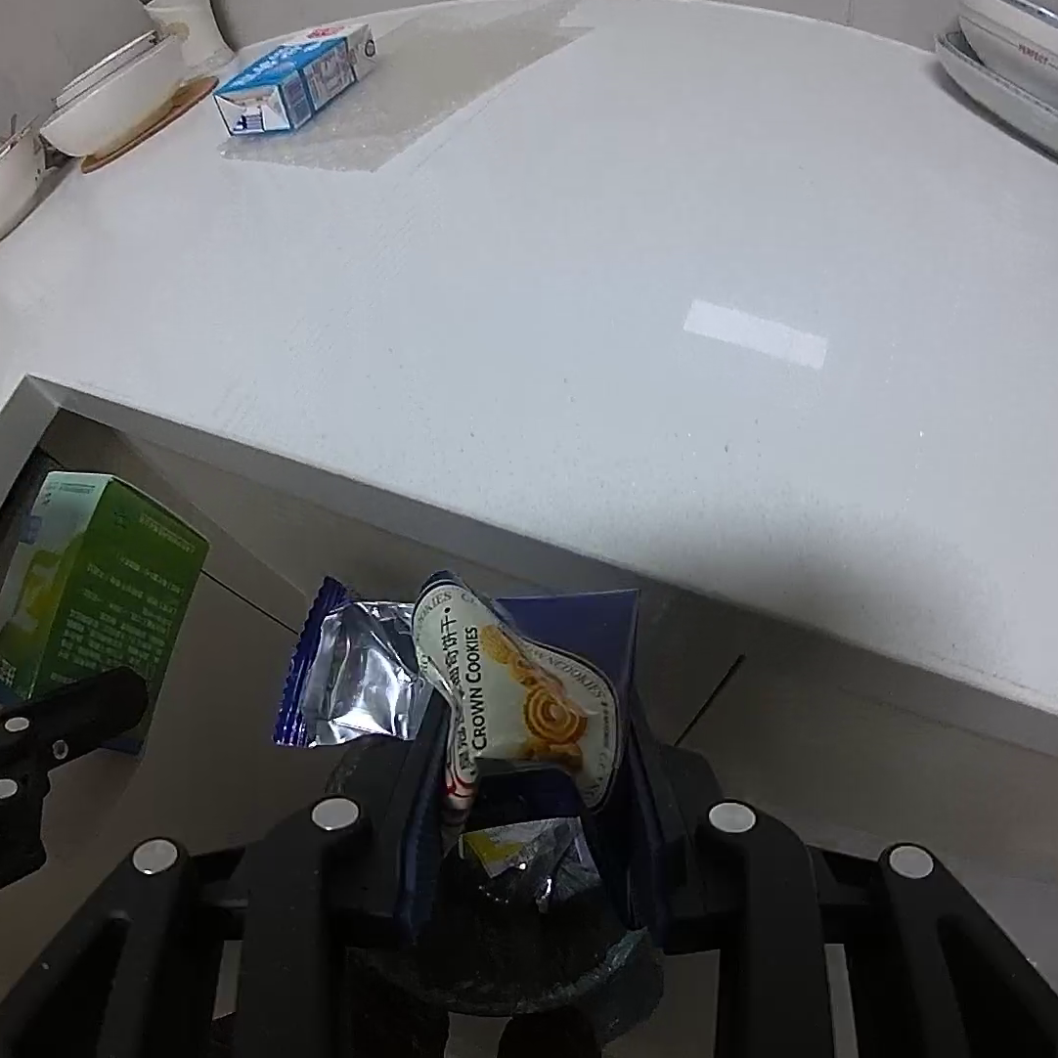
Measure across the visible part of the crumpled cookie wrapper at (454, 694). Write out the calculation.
True size ≈ 3.9 cm
Edges: (444, 803), (466, 584)
Size in the image = √((466 − 444)² + (803 − 584)²) = 220 px
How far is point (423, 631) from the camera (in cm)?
10.3
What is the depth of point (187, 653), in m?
0.497
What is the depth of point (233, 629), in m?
0.554
